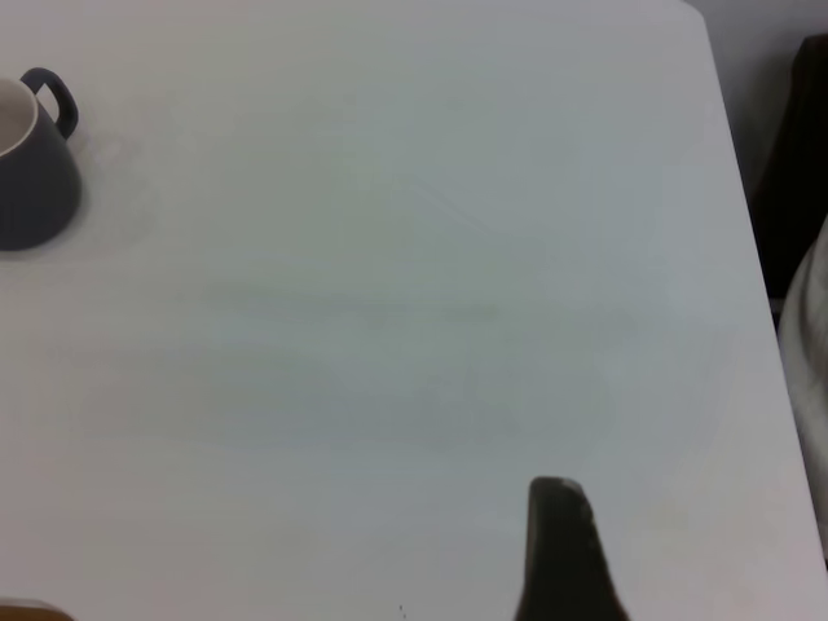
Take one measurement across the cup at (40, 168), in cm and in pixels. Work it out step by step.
Real span ≈ 12.1 cm
Opposite edges: (40, 69), (40, 243)
Span in the image = 243 - 69 = 174 px
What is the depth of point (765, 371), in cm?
50.4
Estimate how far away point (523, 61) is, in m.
0.629
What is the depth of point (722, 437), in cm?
48.3
